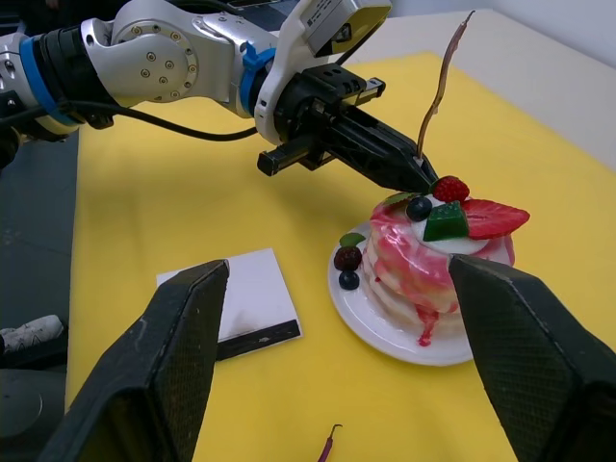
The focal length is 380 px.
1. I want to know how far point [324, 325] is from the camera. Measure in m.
0.246 metres
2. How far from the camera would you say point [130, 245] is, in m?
0.290 metres
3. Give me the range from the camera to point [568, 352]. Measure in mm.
61 millimetres
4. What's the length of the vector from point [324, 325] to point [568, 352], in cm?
19.3 centimetres
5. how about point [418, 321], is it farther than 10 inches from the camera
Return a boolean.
false
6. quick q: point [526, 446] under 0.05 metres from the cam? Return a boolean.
false
